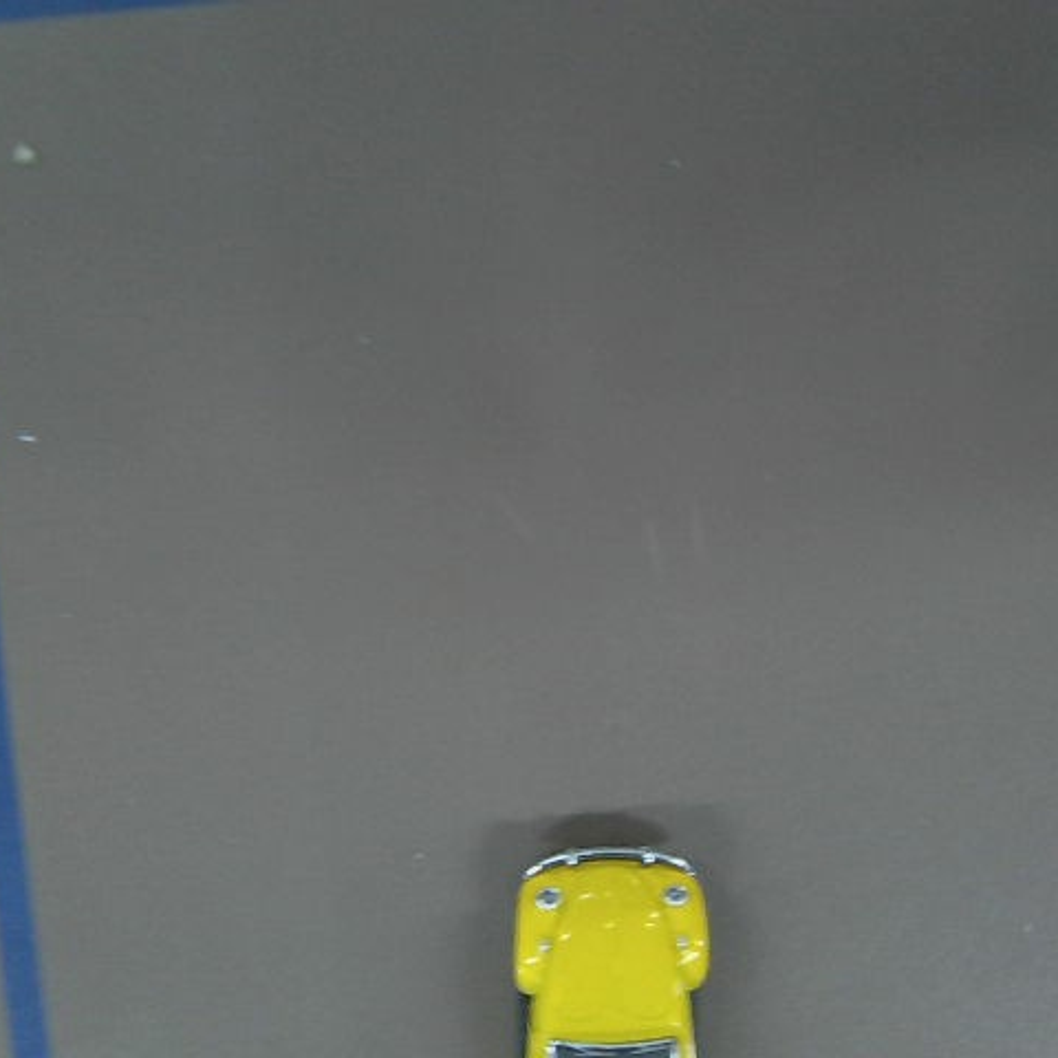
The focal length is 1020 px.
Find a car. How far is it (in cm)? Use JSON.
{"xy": [611, 920], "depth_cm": 24.7}
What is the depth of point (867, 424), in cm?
26.5
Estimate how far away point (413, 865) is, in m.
0.271
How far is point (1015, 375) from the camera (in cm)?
26.5
